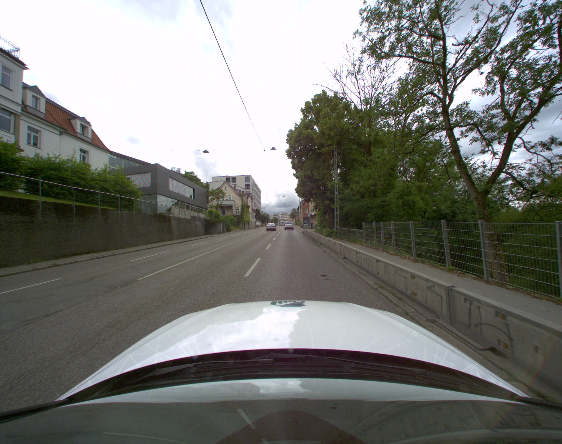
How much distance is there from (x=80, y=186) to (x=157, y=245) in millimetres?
6268

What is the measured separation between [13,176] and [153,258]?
9.61 meters

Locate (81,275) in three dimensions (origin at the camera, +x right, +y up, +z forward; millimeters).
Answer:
(-6827, -1804, 7057)

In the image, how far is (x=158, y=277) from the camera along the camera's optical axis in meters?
6.06

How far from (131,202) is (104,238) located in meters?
7.18

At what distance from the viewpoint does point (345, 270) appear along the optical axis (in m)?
6.44

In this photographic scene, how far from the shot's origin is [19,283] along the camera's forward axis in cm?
630

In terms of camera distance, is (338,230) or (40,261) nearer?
(40,261)

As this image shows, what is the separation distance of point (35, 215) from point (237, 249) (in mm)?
9567

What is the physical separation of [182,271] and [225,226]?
3809cm

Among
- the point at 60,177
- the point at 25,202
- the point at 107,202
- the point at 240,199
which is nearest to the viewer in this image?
the point at 25,202

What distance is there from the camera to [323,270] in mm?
6510

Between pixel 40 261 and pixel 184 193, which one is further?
pixel 184 193

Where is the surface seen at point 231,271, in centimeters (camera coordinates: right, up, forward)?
(-170, -157, 660)

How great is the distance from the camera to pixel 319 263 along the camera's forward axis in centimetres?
761

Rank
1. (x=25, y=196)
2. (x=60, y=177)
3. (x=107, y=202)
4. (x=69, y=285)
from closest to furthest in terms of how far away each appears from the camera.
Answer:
(x=69, y=285) < (x=25, y=196) < (x=60, y=177) < (x=107, y=202)

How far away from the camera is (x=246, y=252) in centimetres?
1081

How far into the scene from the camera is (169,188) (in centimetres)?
3285

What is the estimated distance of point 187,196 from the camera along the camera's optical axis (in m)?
38.2

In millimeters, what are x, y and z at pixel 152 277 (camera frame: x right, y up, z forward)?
(-3882, -1635, 6179)

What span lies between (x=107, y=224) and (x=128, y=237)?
1.92 meters

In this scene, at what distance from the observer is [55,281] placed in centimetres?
634
